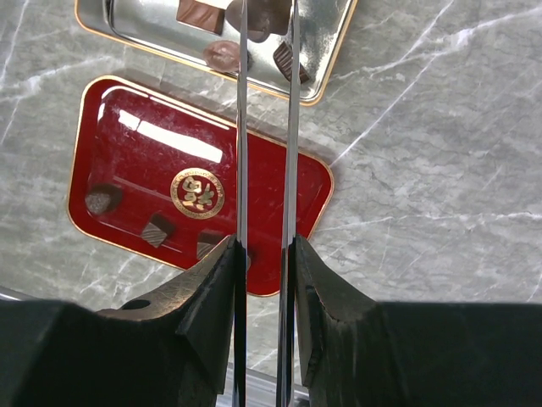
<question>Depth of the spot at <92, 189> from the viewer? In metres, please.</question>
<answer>0.337 metres</answer>
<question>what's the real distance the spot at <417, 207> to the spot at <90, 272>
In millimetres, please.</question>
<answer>375 millimetres</answer>
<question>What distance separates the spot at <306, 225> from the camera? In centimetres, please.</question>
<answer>33.8 centimetres</answer>
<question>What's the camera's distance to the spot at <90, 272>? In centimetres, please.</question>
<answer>39.1 centimetres</answer>
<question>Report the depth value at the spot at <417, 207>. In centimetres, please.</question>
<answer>33.3 centimetres</answer>
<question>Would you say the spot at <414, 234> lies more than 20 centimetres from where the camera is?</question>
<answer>yes</answer>
